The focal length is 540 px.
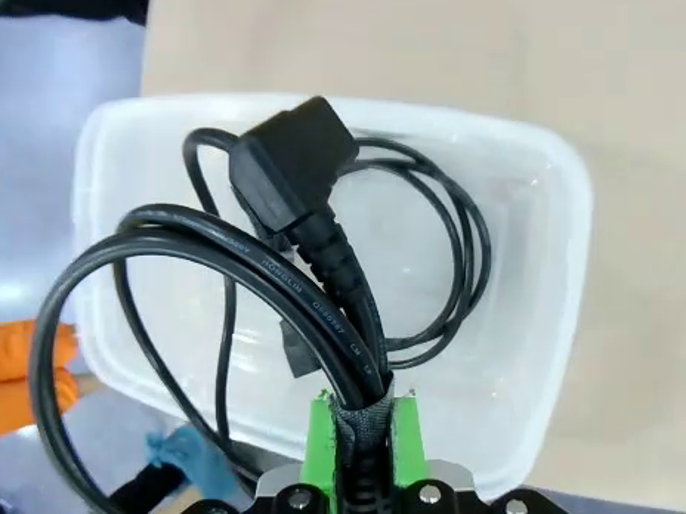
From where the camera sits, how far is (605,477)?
0.360 metres

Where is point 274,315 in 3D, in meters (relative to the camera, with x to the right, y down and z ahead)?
(-0.056, 0.047, 0.434)

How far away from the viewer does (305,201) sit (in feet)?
0.432

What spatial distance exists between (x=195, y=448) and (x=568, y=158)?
157.7 cm

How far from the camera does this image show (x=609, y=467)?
1.174 feet

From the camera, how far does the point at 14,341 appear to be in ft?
4.034

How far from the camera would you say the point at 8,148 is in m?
1.837

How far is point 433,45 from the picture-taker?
36.0 cm

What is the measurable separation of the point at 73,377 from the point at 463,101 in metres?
1.473

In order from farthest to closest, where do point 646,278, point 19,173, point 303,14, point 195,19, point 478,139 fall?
point 19,173
point 195,19
point 303,14
point 646,278
point 478,139

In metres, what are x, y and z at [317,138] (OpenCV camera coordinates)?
(-0.007, -0.032, 0.142)

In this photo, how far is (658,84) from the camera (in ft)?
1.006

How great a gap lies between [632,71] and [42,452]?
259.1 centimetres

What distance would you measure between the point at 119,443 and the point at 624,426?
1.957m

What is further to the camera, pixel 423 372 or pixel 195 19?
pixel 195 19

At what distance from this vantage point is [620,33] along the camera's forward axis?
1.018 feet

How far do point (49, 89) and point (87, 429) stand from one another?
132.7cm

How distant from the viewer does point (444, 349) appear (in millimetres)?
367

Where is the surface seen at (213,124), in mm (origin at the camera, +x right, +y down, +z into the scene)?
(-89, -91, 355)

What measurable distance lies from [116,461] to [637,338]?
2070 millimetres

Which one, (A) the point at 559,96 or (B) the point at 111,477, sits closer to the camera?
(A) the point at 559,96

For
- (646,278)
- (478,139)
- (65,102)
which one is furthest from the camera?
(65,102)

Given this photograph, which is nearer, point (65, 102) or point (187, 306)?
point (187, 306)
